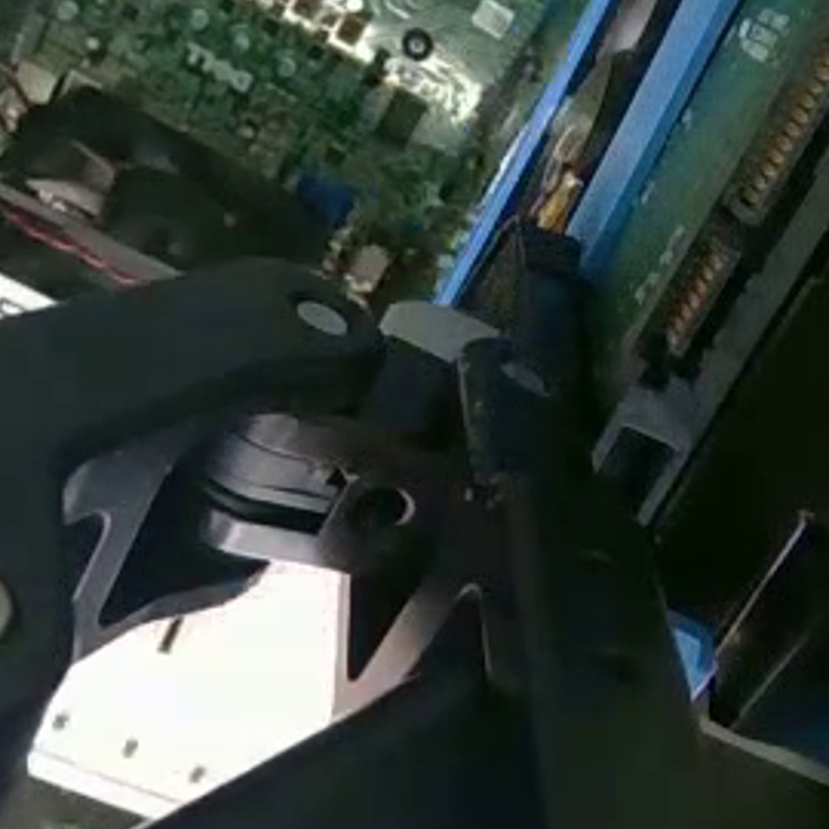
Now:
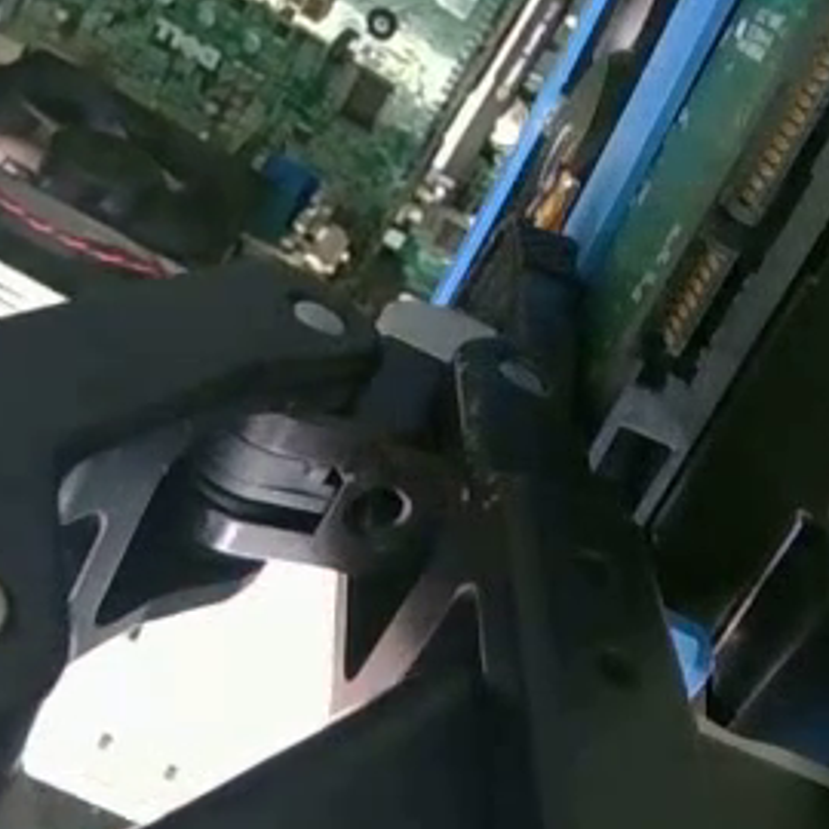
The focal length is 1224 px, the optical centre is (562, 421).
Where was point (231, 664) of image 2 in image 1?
[257, 666]
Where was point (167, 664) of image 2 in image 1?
[195, 673]
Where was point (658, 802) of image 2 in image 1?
on the gripper
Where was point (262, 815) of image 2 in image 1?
on the gripper
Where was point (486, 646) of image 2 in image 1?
on the gripper
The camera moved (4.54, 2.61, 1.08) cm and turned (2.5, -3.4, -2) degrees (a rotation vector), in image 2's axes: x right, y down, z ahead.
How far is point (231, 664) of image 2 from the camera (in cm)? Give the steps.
In image 1: (257, 666)
Lens distortion: small
With the camera's turn undone = (257, 666) rotated by (-2.5, 3.4, 2) degrees = (321, 709)
Disparity in x = 321 - 231 = 90 px
Pixels from centre = 321 - 562 = -241 px
Depth = (focal length * move right - pixels from centre * move ahead) / disparity = (1224 * 4.54 - (-241) * 1.08) / 90 = (5556.96 - (-260.28)) / 90 = 5817.24 / 90 = 64.6 cm
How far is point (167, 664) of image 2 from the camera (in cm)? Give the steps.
In image 1: (195, 673)
Lens distortion: small
With the camera's turn undone = (195, 673) rotated by (-2.5, 3.4, 2) degrees = (260, 713)
Disparity in x = 260 - 167 = 93 px
Pixels from centre = 260 - 562 = -302 px
Depth = (focal length * move right - pixels from centre * move ahead) / disparity = (1224 * 4.54 - (-302) * 1.08) / 93 = (5556.96 - (-326.16)) / 93 = 5883.12 / 93 = 63.3 cm
